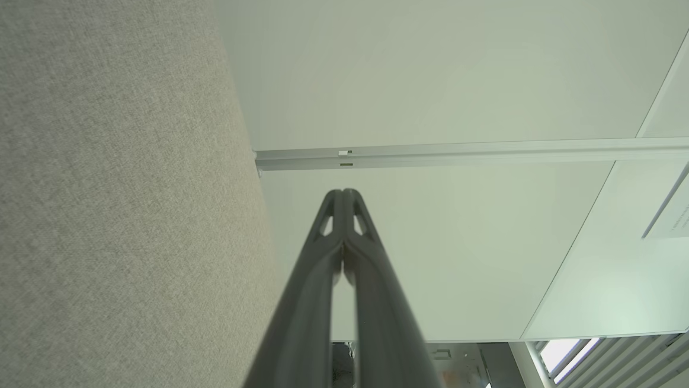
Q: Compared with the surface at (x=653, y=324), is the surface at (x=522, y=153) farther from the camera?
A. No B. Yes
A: A
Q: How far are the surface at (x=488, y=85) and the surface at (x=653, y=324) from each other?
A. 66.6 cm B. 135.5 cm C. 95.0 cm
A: B
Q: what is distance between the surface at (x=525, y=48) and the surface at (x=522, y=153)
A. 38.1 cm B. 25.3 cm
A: B
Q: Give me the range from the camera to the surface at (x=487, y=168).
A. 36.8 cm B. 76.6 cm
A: B
